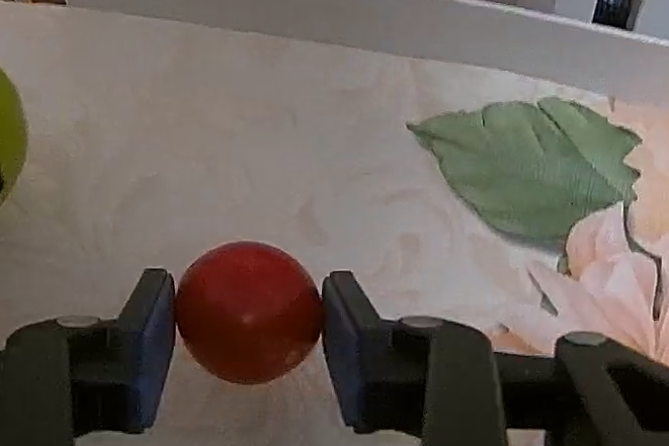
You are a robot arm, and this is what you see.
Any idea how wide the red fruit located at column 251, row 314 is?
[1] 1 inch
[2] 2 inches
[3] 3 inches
1
